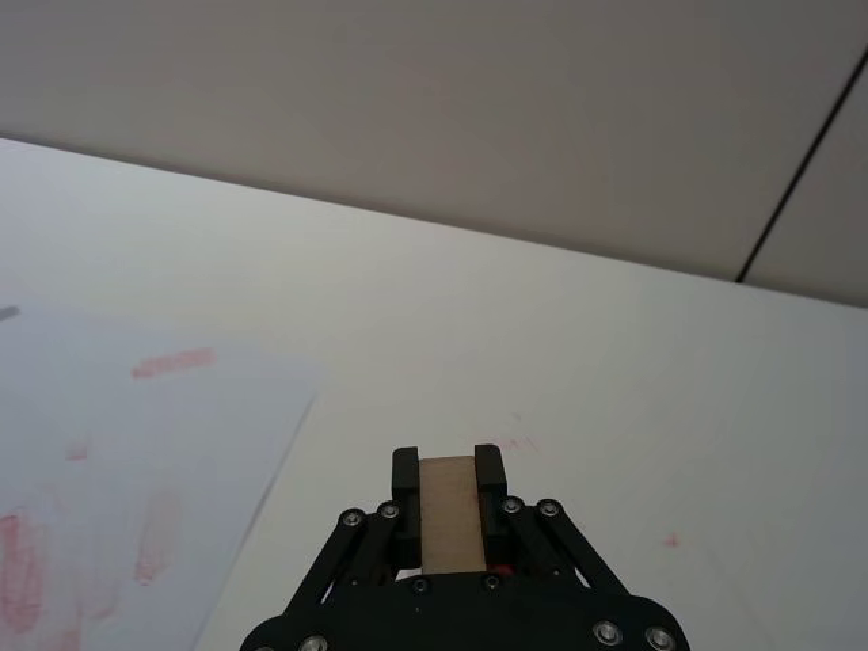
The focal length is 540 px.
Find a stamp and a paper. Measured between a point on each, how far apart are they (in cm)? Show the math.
Stamp: at (448, 513), depth ~ 15.0 cm
Paper: at (110, 463), depth ~ 24.3 cm
Offset in the image plane ~ 15.4 cm
Depth offset = 24.3 - 15.0 = 9.3 cm
Straight-line distance = sqrt(offset in the image plane**2 + depth offset**2) = sqrt(15.4**2 + 9.3**2) = 18.0 cm
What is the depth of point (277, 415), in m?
0.27
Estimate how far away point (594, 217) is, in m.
0.41
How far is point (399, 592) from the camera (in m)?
0.11
